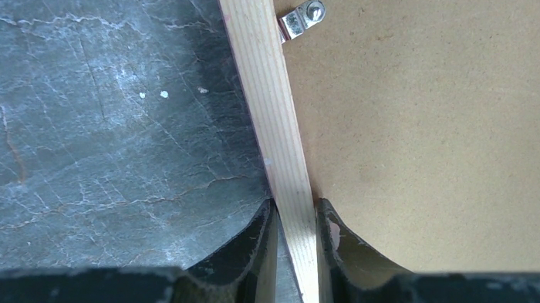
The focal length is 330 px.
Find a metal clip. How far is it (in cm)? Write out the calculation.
Location: (302, 18)
Edge pixels: (280, 32), (323, 5)
Apparent size = √((323 − 280)² + (32 − 5)²) = 51 px
Real size ≈ 1.8 cm
Depth = focal length × real size ÷ apparent size = 330 × 1.8 ÷ 51 = 11.6 cm
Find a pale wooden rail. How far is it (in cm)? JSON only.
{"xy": [266, 79], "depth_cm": 11.6}
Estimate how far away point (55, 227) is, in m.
0.134
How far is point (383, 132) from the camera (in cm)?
15.0
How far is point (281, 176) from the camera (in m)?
0.132
